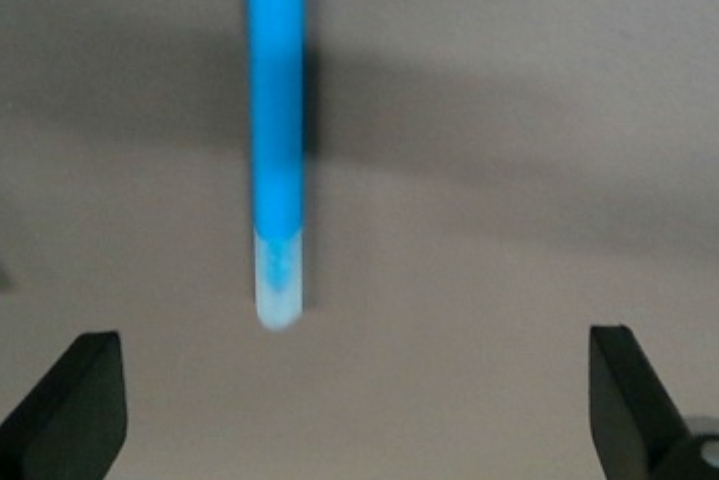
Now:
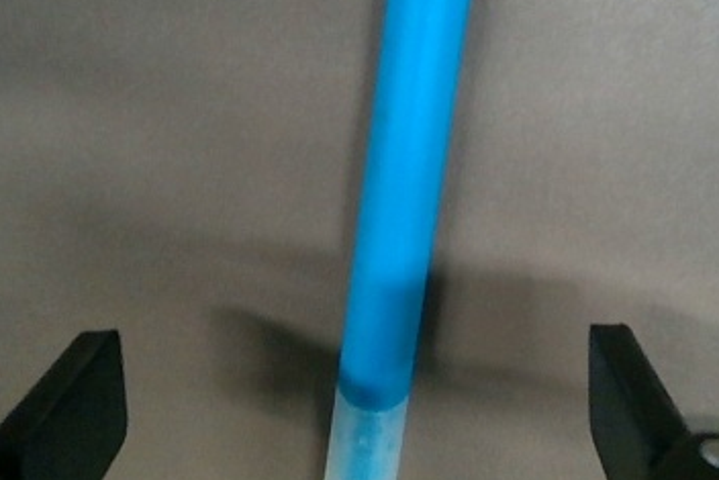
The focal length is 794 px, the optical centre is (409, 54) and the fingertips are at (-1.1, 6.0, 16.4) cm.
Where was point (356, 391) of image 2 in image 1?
[265, 233]
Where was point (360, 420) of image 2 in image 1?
[271, 246]
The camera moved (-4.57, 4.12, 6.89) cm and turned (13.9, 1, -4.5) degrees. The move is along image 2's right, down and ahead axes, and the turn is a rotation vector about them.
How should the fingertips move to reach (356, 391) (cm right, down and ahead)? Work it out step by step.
Same point in image 1: (265, 233)
Lens distortion: small
Corrected for the turn = (265, 233) rotated by (-13.9, -1, 4.5) degrees = (214, 438)
Shift in x = 214 − 356 = -142 px
Pixels from centre = 214 − 409 = -195 px
Depth = (focal length × move right − pixels from centre × move ahead) / shift = (794 × (-4.57) − (-195) × 6.89) / (-142) = (-3628.58 − (-1343.55)) / (-142) = -2285.03 / (-142) = 16.1 cm
Right of the camera = (x − centre x) × depth / focal length = (356 − 409) × 16.1 / 794 = -1.1 cm
Down from the camera = (y − centre y) × depth / focal length = (391 − 54) × 16.1 / 794 = 6.8 cm
From the fingertips = (right, down, depth) − fingertips = (-1.1, 6.8, 16.1) − (-1.1, 6.0, 16.4) = (0.0, 0.8, -0.3) cm
Between the fingers? yes
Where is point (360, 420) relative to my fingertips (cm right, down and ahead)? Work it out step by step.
Same point in image 1: (271, 246)
Lens distortion: small
Corrected for the turn = (271, 246) rotated by (-13.9, -1, 4.5) degrees = (219, 454)
Shift in x = 219 − 360 = -141 px
Pixels from centre = 219 − 409 = -190 px
Depth = (focal length × move right − pixels from centre × move ahead) / shift = (794 × (-4.57) − (-190) × 6.89) / (-141) = (-3628.58 − (-1309.1)) / (-141) = -2319.48 / (-141) = 16.5 cm
Right of the camera = (x − centre x) × depth / focal length = (360 − 409) × 16.5 / 794 = -1.0 cm
Down from the camera = (y − centre y) × depth / focal length = (420 − 54) × 16.5 / 794 = 7.6 cm
From the fingertips = (right, down, depth) − fingertips = (-1.0, 7.6, 16.5) − (-1.1, 6.0, 16.4) = (0.1, 1.6, 0.1) cm
Between the fingers? maybe
